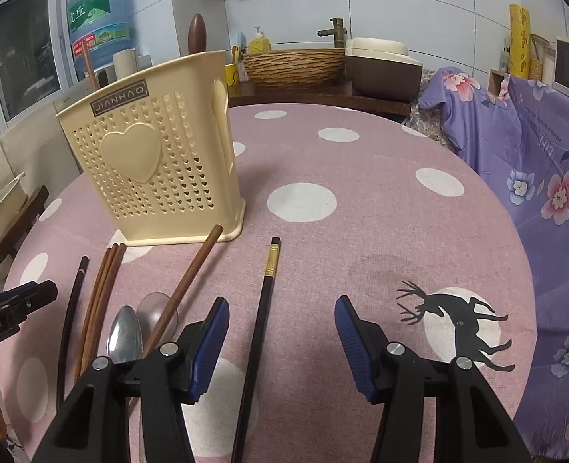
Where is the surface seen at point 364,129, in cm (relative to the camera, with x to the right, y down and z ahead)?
(14.5, -18.6, 40.3)

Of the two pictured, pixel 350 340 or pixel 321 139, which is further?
pixel 321 139

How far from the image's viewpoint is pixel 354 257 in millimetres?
191

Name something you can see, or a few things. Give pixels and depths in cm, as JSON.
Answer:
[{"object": "spoons", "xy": [125, 336], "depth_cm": 12.9}, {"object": "cream plastic utensil holder", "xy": [153, 160], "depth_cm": 15.8}, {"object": "lone brown chopstick", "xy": [186, 284], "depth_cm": 16.2}, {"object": "gold-banded black chopstick", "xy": [261, 312], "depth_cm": 15.8}]

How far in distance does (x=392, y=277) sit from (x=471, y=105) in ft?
2.164

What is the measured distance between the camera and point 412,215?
0.735ft

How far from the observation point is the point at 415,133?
0.395m

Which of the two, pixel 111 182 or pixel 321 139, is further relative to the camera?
pixel 321 139

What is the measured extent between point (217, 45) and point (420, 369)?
1264mm

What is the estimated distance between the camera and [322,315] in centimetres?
15.6

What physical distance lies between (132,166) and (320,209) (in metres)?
0.175

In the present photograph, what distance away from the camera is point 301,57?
613mm

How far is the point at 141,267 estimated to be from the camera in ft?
0.653

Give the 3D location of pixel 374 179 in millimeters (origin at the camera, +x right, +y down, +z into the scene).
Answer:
(107, -62, 276)

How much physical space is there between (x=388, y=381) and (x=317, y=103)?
0.742 meters

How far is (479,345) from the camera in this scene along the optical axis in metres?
0.119

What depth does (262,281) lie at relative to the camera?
181mm

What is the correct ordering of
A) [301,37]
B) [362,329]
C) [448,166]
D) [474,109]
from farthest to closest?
[301,37], [474,109], [448,166], [362,329]
